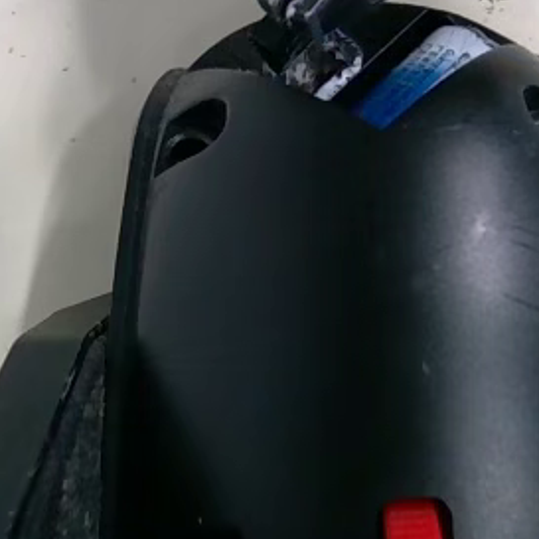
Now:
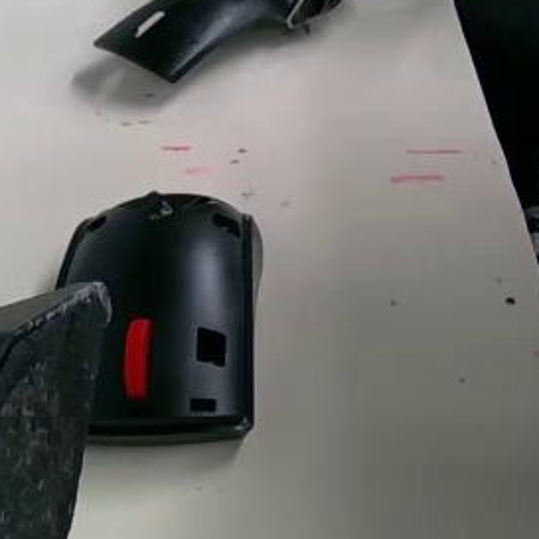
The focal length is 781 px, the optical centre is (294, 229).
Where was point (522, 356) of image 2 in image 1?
out of view
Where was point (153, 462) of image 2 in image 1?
out of view
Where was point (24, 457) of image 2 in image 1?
on the gripper
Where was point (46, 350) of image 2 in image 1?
on the gripper
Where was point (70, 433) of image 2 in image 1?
on the gripper
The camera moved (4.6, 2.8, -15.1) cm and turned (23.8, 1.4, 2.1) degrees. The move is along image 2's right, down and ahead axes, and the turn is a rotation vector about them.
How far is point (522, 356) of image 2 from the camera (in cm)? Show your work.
Same point in image 1: out of view, so can't triangulate
Estimated depth ~ 22.6 cm
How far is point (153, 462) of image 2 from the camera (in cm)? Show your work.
Same point in image 1: out of view, so can't triangulate
Estimated depth ~ 19.9 cm
